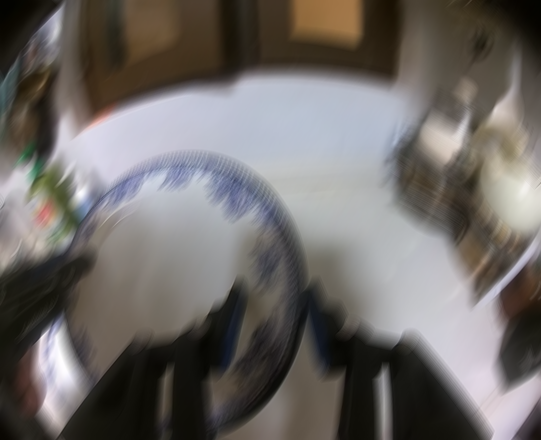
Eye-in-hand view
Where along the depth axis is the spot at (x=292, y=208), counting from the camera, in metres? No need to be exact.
0.39 m

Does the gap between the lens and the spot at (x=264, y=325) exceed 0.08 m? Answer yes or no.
yes

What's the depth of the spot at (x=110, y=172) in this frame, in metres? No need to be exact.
0.33 m

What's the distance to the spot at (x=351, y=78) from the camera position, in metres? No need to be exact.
0.31 m

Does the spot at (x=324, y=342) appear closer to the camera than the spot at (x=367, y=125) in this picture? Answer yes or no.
yes

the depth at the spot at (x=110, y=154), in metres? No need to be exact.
0.30 m

